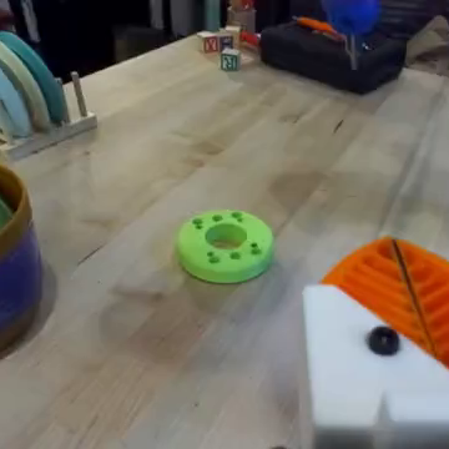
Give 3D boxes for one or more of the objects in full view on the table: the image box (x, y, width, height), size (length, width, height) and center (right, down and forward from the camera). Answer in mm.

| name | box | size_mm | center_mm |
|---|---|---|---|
| green ring | [177, 210, 97, 73] | [85, 82, 22] | [3, 23, 421] |

